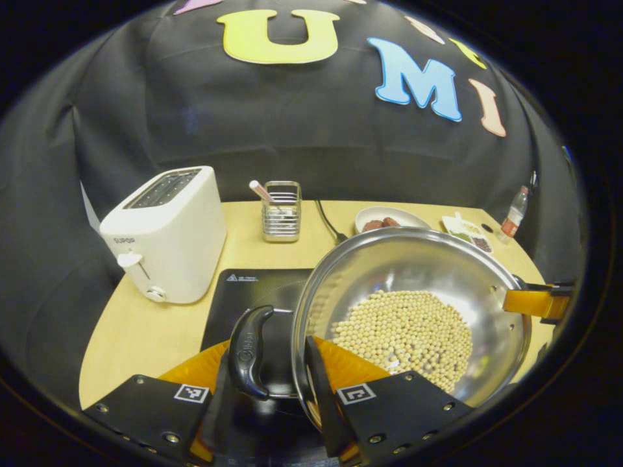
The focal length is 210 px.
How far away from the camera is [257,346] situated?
0.341ft

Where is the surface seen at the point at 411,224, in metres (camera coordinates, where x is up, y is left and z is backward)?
(0.029, -0.272, -0.513)

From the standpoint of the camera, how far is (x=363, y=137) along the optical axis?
1.711 ft

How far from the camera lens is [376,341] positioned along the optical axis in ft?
0.590

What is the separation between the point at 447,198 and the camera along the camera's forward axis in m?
0.671

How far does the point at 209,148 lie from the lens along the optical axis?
0.456 metres

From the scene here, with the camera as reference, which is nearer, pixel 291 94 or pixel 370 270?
pixel 370 270

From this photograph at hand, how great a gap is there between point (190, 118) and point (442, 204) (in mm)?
895

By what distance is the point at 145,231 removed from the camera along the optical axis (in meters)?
0.167

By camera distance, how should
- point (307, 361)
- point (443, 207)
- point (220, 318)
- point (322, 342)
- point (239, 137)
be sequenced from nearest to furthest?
point (307, 361) < point (322, 342) < point (220, 318) < point (239, 137) < point (443, 207)

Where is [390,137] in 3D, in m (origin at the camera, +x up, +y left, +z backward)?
(0.319, -0.248, -0.530)

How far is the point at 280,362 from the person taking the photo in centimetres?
16.5

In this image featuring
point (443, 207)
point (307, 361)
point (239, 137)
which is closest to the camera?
point (307, 361)

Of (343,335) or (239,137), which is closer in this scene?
(343,335)

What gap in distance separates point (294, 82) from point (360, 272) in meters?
0.518

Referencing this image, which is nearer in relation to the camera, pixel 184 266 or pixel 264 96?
pixel 184 266

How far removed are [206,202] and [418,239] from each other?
0.307 m

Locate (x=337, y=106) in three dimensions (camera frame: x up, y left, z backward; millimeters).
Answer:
(382, -86, -457)

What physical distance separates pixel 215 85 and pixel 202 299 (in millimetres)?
552

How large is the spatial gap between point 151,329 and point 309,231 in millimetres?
383

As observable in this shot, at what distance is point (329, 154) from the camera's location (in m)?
0.541

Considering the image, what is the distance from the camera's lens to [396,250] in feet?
0.779

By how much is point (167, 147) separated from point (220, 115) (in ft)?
0.579
